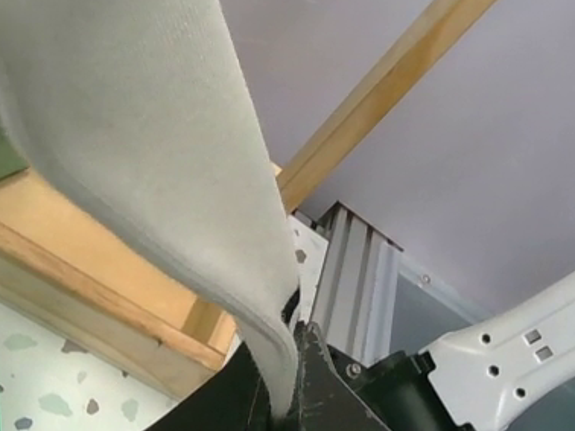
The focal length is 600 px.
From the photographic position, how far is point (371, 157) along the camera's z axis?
632 mm

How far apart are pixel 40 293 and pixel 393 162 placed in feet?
1.251

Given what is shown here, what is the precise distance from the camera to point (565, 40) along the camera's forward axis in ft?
1.670

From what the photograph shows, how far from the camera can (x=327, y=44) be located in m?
0.567

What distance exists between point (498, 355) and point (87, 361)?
0.266 meters

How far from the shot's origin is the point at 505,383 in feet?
1.064

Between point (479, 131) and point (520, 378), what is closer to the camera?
point (520, 378)

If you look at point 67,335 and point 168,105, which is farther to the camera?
point 67,335

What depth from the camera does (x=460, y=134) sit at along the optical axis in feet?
1.938

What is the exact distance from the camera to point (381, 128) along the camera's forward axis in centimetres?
60.7

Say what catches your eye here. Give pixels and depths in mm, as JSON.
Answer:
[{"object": "white sock", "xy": [131, 93], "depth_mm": 69}]

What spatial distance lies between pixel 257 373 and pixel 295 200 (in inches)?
12.20

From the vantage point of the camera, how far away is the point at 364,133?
1.203ft

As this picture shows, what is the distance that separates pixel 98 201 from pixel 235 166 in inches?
0.81

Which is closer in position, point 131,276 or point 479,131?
point 131,276

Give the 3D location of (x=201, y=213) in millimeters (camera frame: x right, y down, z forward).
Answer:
(-11, 0, 80)

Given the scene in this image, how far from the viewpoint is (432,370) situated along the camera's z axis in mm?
348

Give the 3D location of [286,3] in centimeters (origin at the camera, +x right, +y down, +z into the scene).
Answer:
(0.0, -19.4, 55.1)
